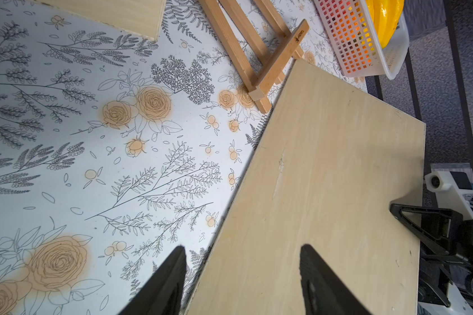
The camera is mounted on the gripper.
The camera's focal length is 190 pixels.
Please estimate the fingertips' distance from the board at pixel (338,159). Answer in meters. Around 0.300 metres
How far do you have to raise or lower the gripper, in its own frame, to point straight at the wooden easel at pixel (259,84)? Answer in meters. 0.034 metres up
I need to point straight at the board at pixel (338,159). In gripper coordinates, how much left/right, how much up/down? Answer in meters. 0.174 metres right; 0.085 metres down
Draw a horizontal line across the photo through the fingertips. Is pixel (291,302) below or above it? Below
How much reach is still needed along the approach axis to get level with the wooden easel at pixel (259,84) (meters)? Around 0.244 metres
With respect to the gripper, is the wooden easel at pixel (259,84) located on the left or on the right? Right
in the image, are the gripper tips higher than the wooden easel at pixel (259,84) No
